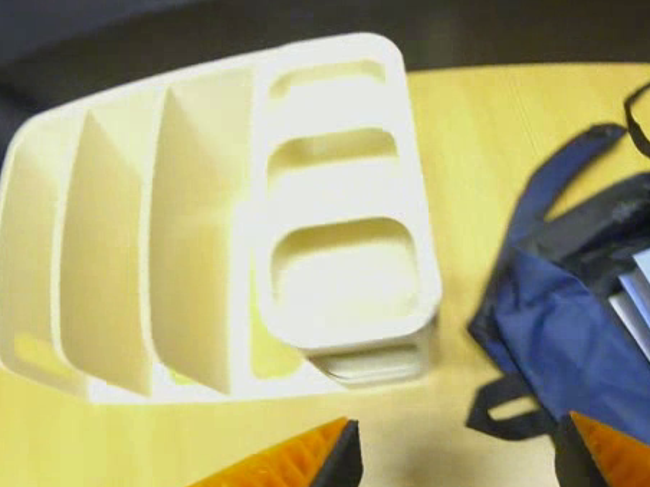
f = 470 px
Q: i need the depth for pixel [534, 187]
Use meters. Reply in plain English.
A: From the lens, pixel [534, 187] is about 0.411 m away.
Q: If I'm looking through this camera, how far away is pixel [239, 86]? Use meters. Reply in plain English.
A: Looking through the camera, pixel [239, 86] is about 0.346 m away.
Q: Give the depth of pixel [504, 229] relative to the camera. Use meters. Reply in plain English.
A: The camera is separated from pixel [504, 229] by 0.416 m.
Q: Find how much deeper pixel [179, 35] is than pixel [593, 334] in this image. Use meters. Reply in plain English.
A: The depth of pixel [179, 35] exceeds that of pixel [593, 334] by 0.180 m.
Q: Please tell me the depth of pixel [564, 88] as seen from the camera. Use meters. Reply in plain English.
A: The camera is separated from pixel [564, 88] by 0.505 m.
Q: What's the camera depth reading for pixel [107, 71]? Use meters. Reply in plain English.
A: Pixel [107, 71] lies at roughly 0.530 m from the camera.
Q: Give the 3D distance separating pixel [564, 88] and pixel [504, 229]. Use meters. Reply in plain English.
A: The segment joining pixel [564, 88] and pixel [504, 229] has a length of 0.271 m.
Q: Length of the straight line joining pixel [593, 334] and pixel [179, 35]? Use meters. Reply in plain English.
A: Going straight from pixel [593, 334] to pixel [179, 35] covers 0.577 m.
